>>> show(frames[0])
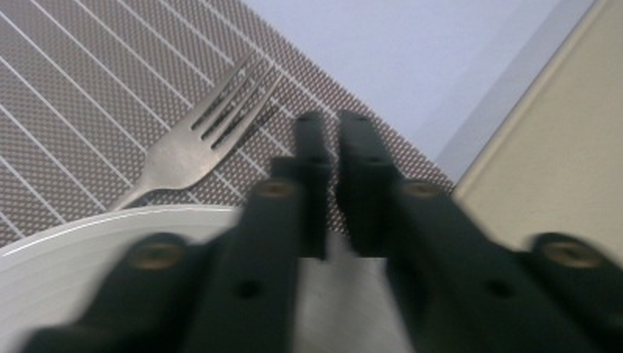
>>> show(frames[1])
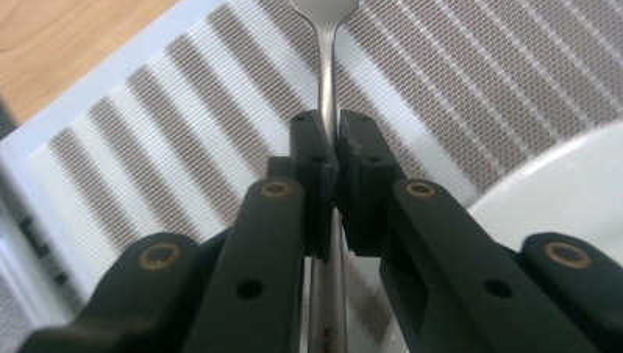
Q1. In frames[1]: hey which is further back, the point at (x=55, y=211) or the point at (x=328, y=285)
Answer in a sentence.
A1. Of the point at (x=55, y=211) and the point at (x=328, y=285), the one with the larger depth is the point at (x=55, y=211).

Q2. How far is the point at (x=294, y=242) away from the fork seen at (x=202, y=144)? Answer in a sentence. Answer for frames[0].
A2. The direct distance between the point at (x=294, y=242) and the fork seen at (x=202, y=144) works out to 8 cm.

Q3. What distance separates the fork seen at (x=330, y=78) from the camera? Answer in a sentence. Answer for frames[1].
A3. Measured from the camera, the fork seen at (x=330, y=78) is 12 cm away.

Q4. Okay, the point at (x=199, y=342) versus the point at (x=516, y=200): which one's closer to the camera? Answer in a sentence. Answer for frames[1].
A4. Checking the point at (x=199, y=342) against the point at (x=516, y=200), the one with less depth is the point at (x=199, y=342).

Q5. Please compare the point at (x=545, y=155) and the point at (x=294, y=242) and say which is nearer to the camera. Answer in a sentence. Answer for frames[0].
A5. Of the point at (x=545, y=155) and the point at (x=294, y=242), the shallower in depth is the point at (x=294, y=242).

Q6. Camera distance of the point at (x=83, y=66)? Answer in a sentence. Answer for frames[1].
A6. Along the camera's viewing axis, the point at (x=83, y=66) is 15 cm out.

